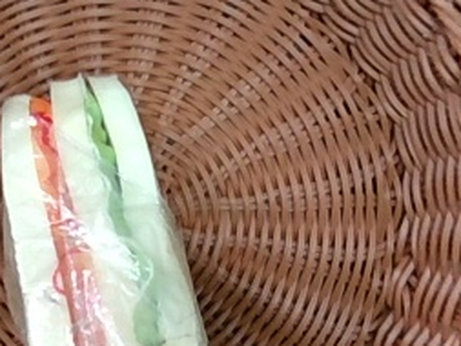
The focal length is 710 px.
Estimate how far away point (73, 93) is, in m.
0.249
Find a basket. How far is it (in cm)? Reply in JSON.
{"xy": [350, 46], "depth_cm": 27.6}
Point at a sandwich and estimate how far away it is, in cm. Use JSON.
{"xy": [104, 301], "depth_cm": 20.2}
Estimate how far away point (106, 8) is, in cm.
27.6
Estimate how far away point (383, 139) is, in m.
0.278
